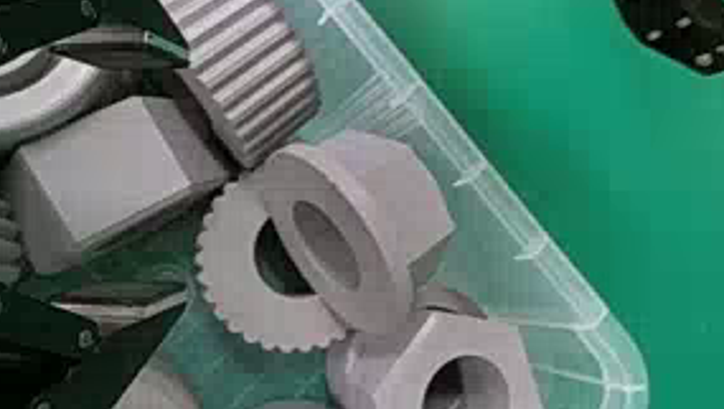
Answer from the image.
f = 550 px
| sensor-to-point at (722, 275) distance | 478 mm |
| relative depth the point at (328, 257) wrt the point at (331, 176) | 60 mm |
| the point at (422, 308) depth | 306 mm |
